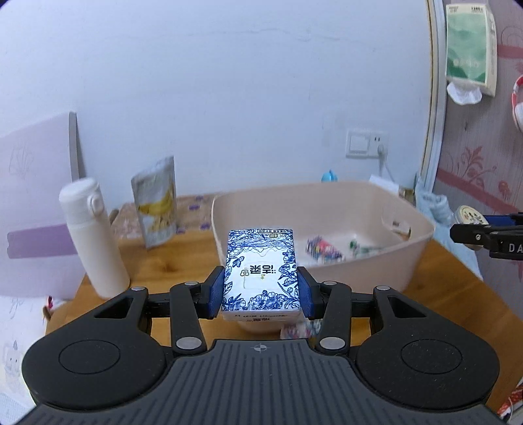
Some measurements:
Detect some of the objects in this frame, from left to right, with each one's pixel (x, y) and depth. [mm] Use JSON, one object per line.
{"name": "white thermos bottle", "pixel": [81, 201], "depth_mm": 243}
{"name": "silver snack pouch", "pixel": [154, 189], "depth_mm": 414}
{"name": "colorful snack packet", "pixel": [321, 250], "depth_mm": 400}
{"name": "beige plastic bin", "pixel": [341, 212], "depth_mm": 448}
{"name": "white wall socket", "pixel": [360, 144], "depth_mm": 718}

